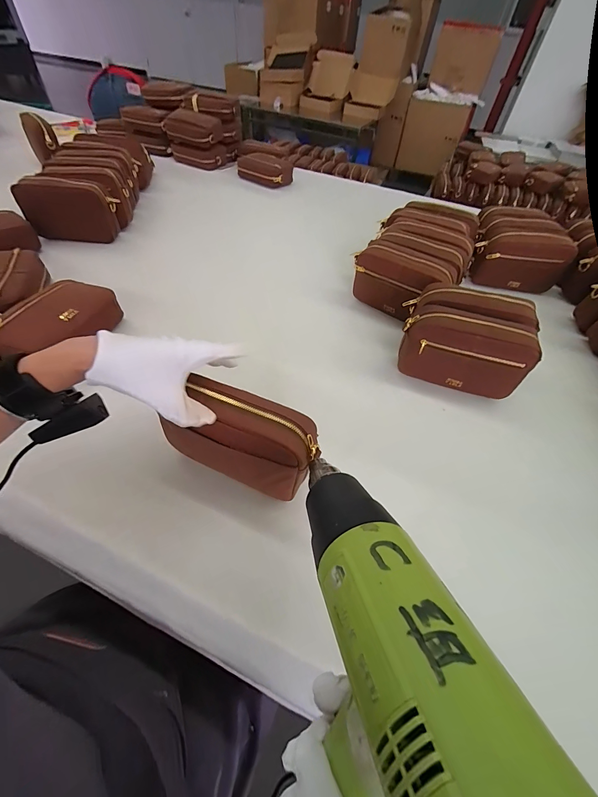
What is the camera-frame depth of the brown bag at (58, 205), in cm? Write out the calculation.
Opposite edges: (15, 201), (116, 217)
Actual size parallel to the image plane ≈ 24.7 cm
Size in pixels = √((116 − 15)² + (217 − 201)²) = 102 px
Focal length ≈ 320 px
Distance from the camera = focal length × actual size / size in pixels = 320 × 24.7 / 102 = 77.5 cm
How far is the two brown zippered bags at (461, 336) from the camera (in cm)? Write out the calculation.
Opposite edges: (398, 351), (541, 350)
Actual size parallel to the image plane ≈ 24.6 cm
Size in pixels = √((541 − 398)² + (351 − 350)²) = 143 px
Distance from the camera = focal length × actual size / size in pixels = 320 × 24.6 / 143 = 55.0 cm
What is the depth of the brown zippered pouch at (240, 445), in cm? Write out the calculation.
Opposite edges: (160, 418), (300, 485)
Actual size parallel to the image plane ≈ 18.5 cm
Size in pixels = √((300 − 160)² + (485 − 418)²) = 155 px
Distance from the camera = focal length × actual size / size in pixels = 320 × 18.5 / 155 = 38.2 cm
